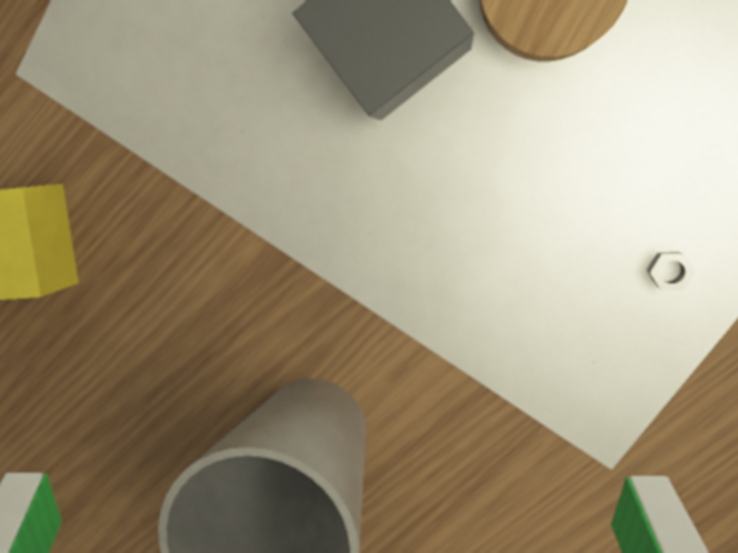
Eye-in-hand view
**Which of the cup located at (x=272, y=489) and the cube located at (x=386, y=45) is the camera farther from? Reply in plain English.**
The cup is the farther one.

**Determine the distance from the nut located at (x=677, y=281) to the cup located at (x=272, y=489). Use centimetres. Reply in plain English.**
It comes to 20.9 cm.

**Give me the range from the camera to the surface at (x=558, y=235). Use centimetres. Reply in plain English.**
33.4 cm, roughly.

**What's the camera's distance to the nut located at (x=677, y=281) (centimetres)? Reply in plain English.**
I'd say 32.6 cm.

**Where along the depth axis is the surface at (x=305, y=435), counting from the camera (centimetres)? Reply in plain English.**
27.5 cm.

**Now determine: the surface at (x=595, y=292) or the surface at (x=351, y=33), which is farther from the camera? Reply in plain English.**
The farther one is the surface at (x=595, y=292).

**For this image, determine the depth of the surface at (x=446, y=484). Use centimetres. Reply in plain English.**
36.3 cm, roughly.

